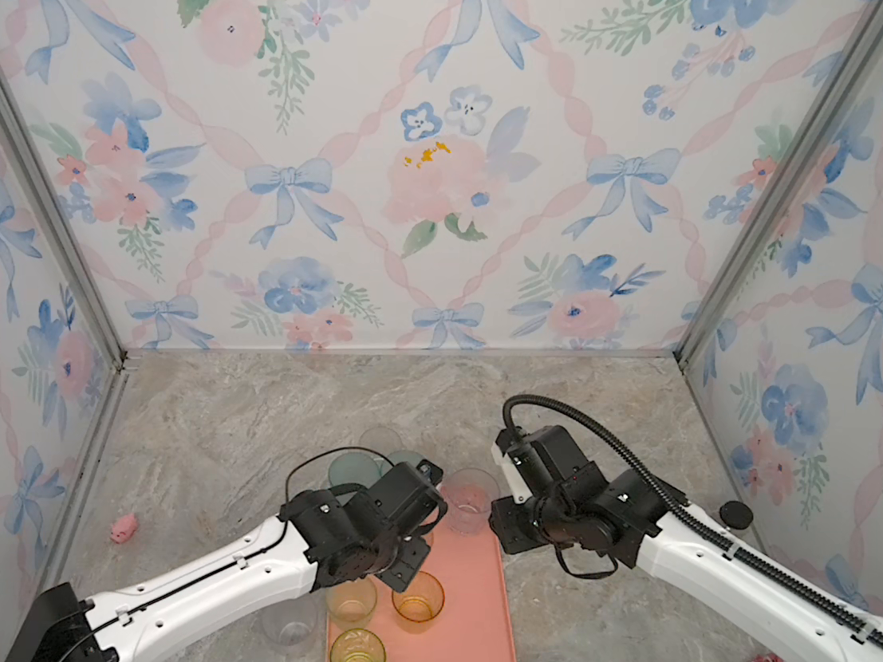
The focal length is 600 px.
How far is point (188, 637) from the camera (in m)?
0.47
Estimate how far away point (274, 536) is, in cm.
52.0
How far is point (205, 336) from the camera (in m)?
1.26
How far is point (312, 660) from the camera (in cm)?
85.1
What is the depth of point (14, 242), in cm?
94.0
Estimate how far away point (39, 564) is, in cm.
99.5
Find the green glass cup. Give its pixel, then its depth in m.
(358, 657), 0.846 m
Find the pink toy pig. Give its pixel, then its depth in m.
(121, 530), 0.956 m
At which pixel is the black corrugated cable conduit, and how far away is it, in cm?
(581, 422), 56.4 cm
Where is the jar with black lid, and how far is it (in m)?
(737, 514), 0.894 m
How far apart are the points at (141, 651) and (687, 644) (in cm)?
78.7
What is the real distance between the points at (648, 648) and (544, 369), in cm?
56.5
